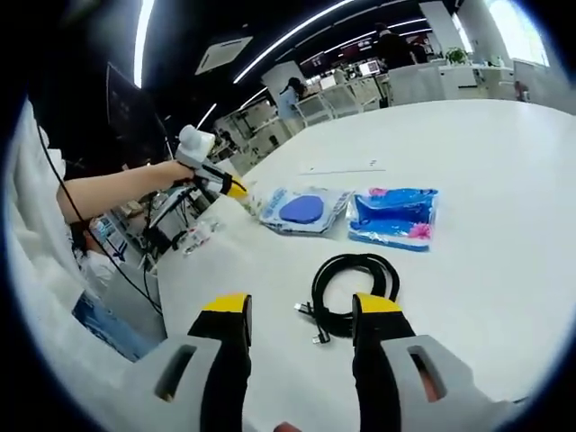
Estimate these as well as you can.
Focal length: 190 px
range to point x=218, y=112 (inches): 183.9
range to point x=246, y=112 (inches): 194.6
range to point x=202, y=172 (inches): 13.6
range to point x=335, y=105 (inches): 86.7
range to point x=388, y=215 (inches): 10.0
